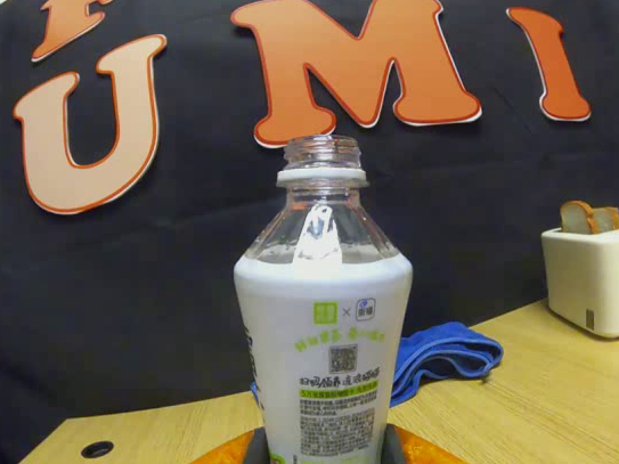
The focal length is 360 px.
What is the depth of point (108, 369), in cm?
47.7
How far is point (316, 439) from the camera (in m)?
0.101
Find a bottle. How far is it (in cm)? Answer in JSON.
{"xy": [323, 361], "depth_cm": 9.2}
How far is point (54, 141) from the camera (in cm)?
41.6
